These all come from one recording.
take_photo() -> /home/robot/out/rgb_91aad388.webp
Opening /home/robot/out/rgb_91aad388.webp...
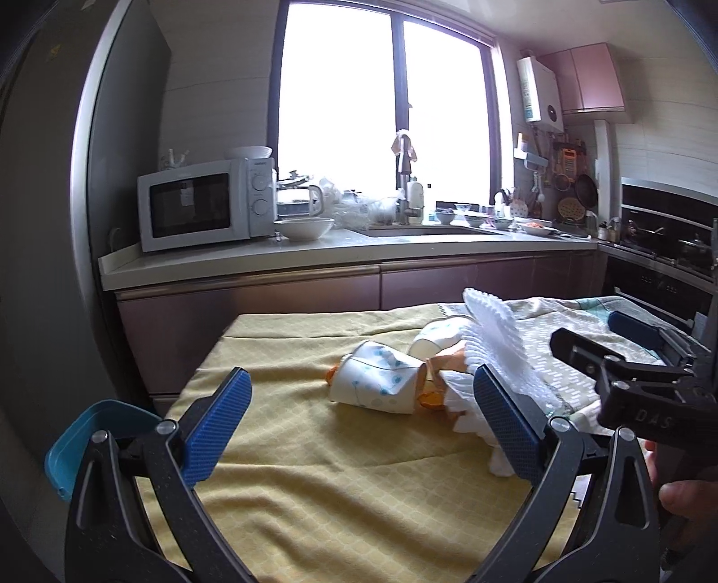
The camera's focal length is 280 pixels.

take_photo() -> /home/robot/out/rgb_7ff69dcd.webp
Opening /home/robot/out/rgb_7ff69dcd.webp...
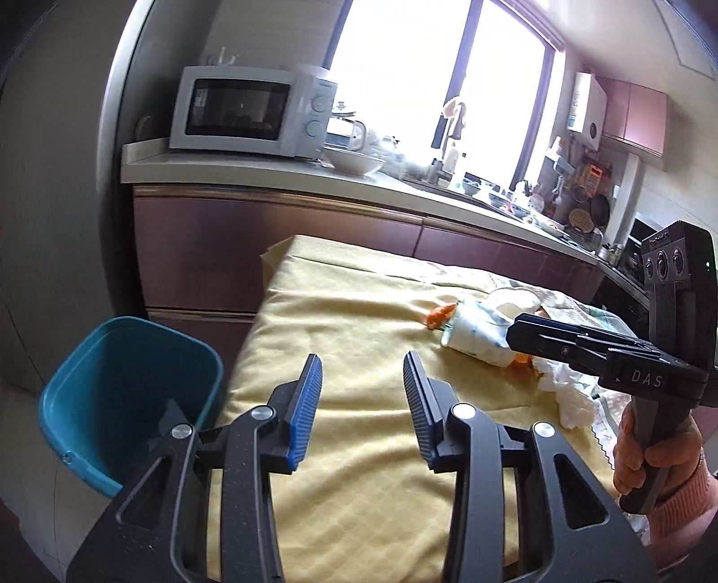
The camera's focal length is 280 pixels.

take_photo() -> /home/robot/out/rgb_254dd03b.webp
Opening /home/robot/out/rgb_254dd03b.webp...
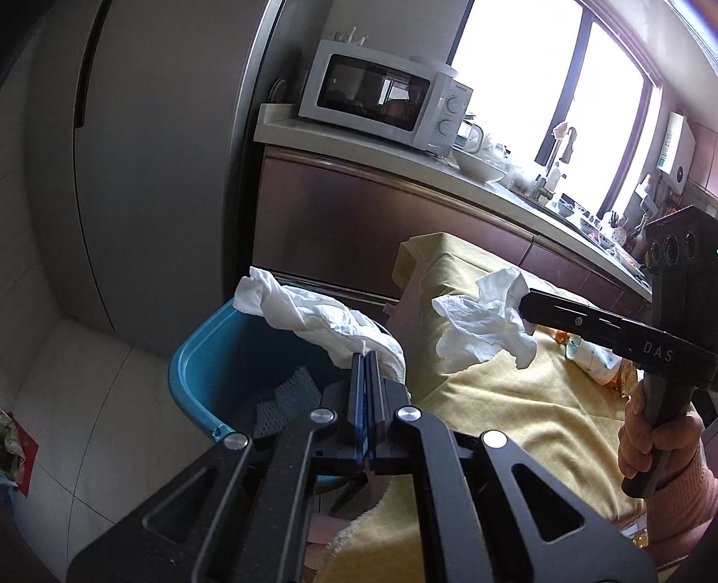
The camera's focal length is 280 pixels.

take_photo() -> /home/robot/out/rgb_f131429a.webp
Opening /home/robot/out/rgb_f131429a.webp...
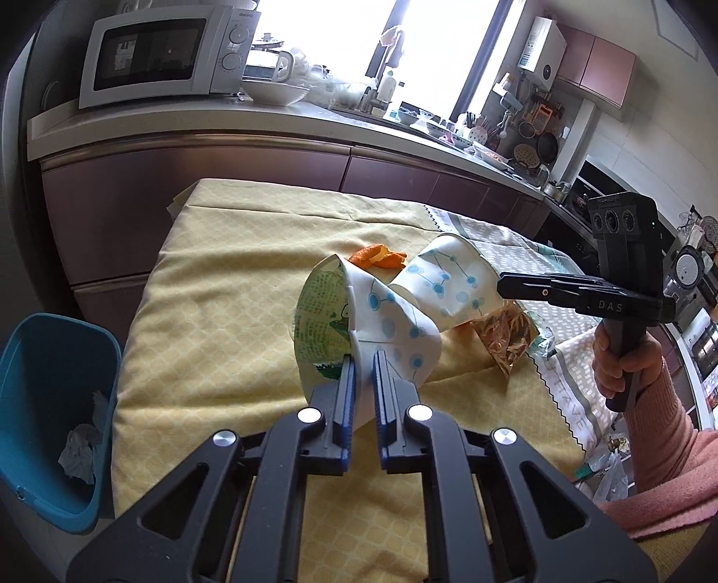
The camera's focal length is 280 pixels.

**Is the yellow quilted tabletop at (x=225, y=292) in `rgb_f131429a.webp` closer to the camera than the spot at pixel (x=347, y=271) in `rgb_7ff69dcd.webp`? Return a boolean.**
True

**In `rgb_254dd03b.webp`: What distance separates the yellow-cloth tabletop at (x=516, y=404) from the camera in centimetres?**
~20.3 centimetres

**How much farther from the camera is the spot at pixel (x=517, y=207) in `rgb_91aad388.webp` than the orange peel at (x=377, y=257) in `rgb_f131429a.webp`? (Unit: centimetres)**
116.2 centimetres

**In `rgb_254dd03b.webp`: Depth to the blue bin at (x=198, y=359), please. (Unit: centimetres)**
~23.4 centimetres

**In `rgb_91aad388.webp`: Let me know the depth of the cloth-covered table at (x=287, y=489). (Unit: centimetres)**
~16.4 centimetres

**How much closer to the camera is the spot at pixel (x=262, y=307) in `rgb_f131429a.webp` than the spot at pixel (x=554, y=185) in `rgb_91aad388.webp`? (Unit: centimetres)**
137.1 centimetres

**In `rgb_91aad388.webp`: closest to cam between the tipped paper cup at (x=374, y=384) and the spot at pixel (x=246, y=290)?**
The tipped paper cup at (x=374, y=384)

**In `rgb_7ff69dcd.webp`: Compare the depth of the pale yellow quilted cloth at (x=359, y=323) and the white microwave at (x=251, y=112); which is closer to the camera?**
The pale yellow quilted cloth

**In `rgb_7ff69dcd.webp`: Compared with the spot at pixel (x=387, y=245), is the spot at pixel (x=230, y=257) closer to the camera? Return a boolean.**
True

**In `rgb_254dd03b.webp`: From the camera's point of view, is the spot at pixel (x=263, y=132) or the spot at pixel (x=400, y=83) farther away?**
The spot at pixel (x=400, y=83)

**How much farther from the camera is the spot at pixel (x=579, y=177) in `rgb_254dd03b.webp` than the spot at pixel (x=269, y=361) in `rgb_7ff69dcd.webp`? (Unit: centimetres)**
97.4 centimetres

